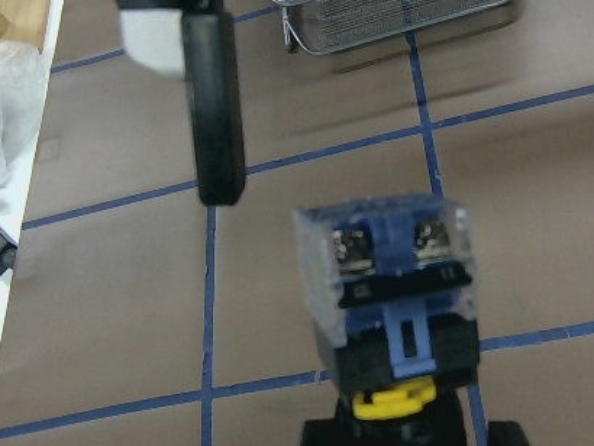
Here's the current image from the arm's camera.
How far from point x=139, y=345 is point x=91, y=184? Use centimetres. 22.4 cm
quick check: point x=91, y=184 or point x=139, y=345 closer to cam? point x=139, y=345
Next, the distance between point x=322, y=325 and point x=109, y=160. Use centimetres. 72.0 cm
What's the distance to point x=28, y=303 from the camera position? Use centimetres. 75.0 cm
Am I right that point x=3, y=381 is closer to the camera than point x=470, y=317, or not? no
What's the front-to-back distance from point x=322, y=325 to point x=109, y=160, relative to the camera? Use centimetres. 67.8 cm
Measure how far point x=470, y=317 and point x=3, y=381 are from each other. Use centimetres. 68.4 cm
